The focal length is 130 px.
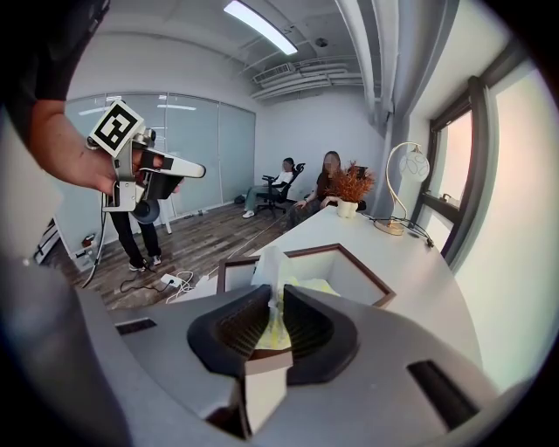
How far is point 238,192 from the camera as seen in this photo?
131.73 inches

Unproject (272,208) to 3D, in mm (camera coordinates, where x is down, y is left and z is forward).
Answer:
(-256, 168, 2673)

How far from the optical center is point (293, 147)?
285.8 cm

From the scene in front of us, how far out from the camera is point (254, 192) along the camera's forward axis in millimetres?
2486

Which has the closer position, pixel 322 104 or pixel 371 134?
pixel 371 134

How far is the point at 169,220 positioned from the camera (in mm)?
2119

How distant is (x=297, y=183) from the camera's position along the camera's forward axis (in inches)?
123.44

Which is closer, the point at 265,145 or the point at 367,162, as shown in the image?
the point at 367,162

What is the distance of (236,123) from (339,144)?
236.9cm

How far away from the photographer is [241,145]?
2.948 m

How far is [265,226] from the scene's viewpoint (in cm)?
218.0

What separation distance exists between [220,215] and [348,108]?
3.337 meters

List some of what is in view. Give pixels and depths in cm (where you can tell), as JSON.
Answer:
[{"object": "white tissue", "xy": [266, 265]}, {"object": "lamp", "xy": [393, 225], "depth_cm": 50.8}, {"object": "potted plant", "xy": [349, 198], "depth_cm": 57.4}, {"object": "holder", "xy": [366, 271], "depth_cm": 15.5}]

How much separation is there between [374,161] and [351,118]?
3.127 feet

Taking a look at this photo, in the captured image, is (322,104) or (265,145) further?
(265,145)

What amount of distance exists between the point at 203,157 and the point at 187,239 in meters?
1.733

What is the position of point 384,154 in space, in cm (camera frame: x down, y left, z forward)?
(-103.8, -162.3, 160.4)

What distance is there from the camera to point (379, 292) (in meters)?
0.132
